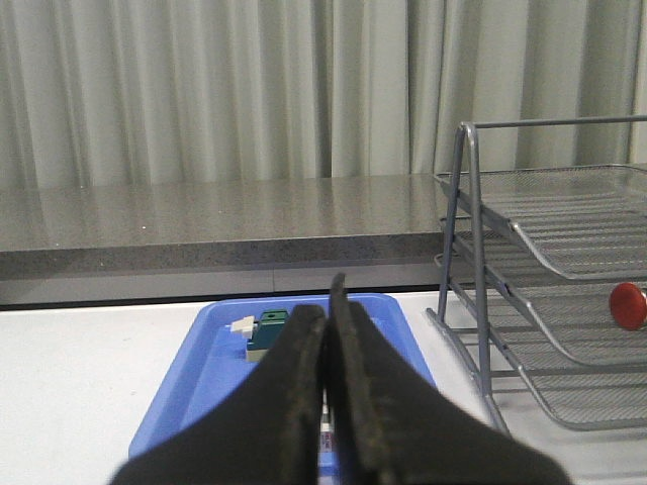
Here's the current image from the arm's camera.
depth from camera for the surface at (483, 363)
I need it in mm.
472 mm
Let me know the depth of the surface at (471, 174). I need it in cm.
47.4 cm
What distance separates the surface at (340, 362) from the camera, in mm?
95 mm
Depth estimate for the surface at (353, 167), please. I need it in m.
1.269 m
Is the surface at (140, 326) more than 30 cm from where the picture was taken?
Yep
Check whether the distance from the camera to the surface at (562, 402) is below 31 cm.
Nope
